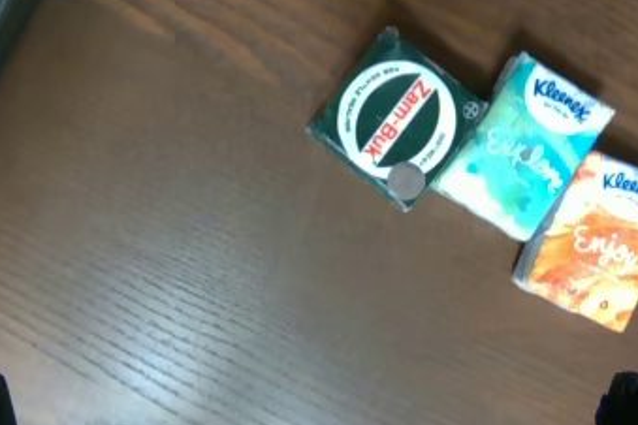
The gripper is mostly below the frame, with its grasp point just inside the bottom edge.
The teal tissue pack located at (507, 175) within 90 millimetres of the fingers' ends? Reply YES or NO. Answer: NO
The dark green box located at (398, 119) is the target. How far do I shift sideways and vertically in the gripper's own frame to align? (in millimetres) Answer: right 46, then down 22
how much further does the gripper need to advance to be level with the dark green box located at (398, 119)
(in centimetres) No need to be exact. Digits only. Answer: 20
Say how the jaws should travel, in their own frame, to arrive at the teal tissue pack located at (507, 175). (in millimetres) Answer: right 95, then down 44, then forward 185
